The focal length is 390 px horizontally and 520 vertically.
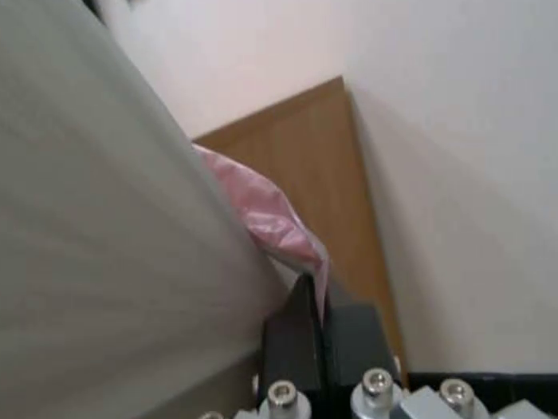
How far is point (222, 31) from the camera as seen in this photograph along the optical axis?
25.45 inches

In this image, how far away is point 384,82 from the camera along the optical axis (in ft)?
1.765

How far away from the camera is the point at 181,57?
704mm

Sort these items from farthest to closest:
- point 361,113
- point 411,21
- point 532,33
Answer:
point 361,113, point 411,21, point 532,33

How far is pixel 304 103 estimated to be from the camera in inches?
19.88

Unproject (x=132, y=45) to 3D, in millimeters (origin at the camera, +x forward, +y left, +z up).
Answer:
(756, 276, 232)

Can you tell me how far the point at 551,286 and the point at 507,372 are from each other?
4.94 inches

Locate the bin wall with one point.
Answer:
(55, 231)

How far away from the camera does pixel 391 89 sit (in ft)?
1.758

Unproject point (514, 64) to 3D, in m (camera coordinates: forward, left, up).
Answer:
(0.454, -0.281, 0.130)

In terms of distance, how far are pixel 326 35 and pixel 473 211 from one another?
0.911 ft

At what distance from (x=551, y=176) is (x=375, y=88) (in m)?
0.239

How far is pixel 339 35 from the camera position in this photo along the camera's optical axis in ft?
1.812

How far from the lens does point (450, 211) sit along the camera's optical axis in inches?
21.21

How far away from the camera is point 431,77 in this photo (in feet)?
1.656

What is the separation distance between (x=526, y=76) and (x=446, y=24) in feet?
0.347

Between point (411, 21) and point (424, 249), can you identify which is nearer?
point (411, 21)

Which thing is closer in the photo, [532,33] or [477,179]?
[532,33]
